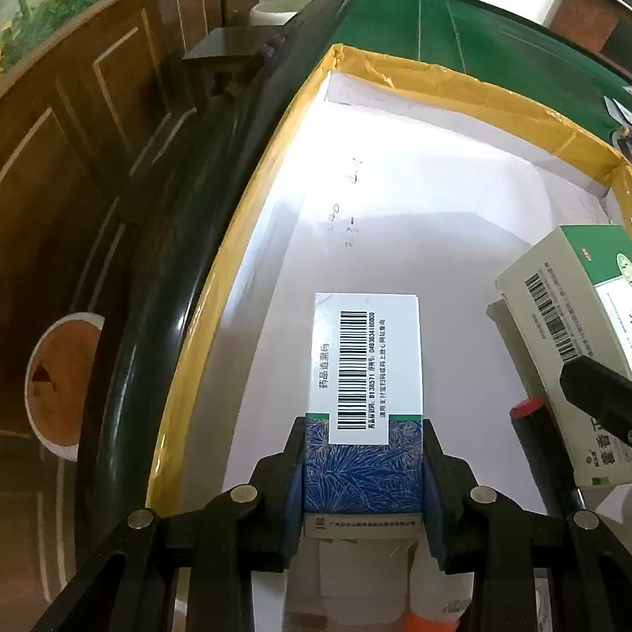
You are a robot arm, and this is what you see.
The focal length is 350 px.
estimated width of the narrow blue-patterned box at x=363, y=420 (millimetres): 34
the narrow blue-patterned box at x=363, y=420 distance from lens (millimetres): 100
